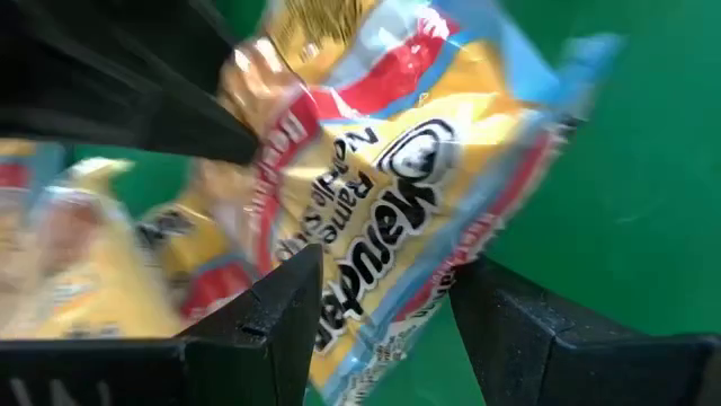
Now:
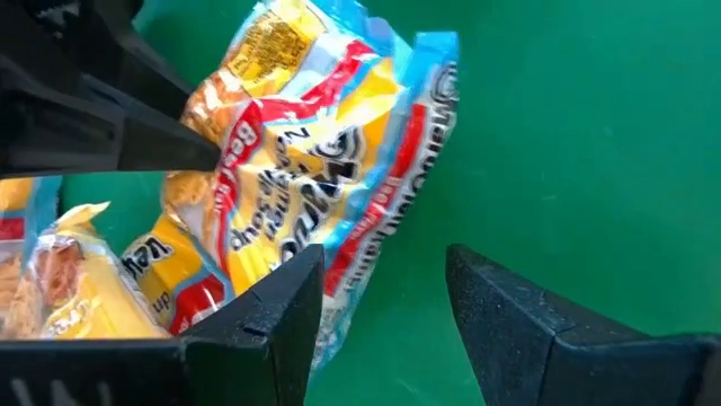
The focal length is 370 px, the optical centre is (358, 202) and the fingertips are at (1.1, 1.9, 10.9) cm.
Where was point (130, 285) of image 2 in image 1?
[144, 260]
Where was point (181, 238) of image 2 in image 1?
[206, 215]
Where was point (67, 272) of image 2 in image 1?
[78, 235]
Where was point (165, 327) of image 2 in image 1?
[179, 309]
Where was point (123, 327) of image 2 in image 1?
[131, 305]
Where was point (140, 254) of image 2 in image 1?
[161, 225]
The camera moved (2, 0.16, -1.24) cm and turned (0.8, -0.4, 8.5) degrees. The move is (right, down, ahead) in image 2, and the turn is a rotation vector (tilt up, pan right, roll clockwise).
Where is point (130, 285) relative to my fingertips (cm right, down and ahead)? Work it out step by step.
Match in image 1: (144, 260)
Lens distortion: small
Without the rotation = (144, 260) rotated by (-0.8, 0.4, -8.5) degrees = (158, 296)
Parallax in x = 158 - 130 = 28 px
Pixels from centre = 158 - 358 = -200 px
Depth = (focal length · move right - pixels from centre · move ahead) / parallax = (370 · 2 - (-200) · (-1.24)) / 28 = (740 - 248) / 28 = 492 / 28 = 17.6 cm
Right of the camera ≈ -11.0 cm
Down from the camera ≈ 4.0 cm
Offset = (right, down, depth) - fingertips = (-11.0, 4.0, 17.6) - (1.1, 1.9, 10.9) = (-12.1, 2.1, 6.7) cm
If I closed now, would that point be between the fingertips? no
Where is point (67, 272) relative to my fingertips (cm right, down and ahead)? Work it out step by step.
Match in image 1: (78, 235)
Lens distortion: small
Without the rotation = (78, 235) rotated by (-0.8, 0.4, -8.5) degrees = (90, 281)
Parallax in x = 90 - 67 = 23 px
Pixels from centre = 90 - 358 = -268 px
Depth = (focal length · move right - pixels from centre · move ahead) / parallax = (370 · 2 - (-268) · (-1.24)) / 23 = (740 - 332.32) / 23 = 407.68 / 23 = 17.7 cm
Right of the camera ≈ -14.1 cm
Down from the camera ≈ 3.4 cm
Offset = (right, down, depth) - fingertips = (-14.1, 3.4, 17.7) - (1.1, 1.9, 10.9) = (-15.2, 1.5, 6.8) cm
If I closed now, would that point be between the fingertips? no
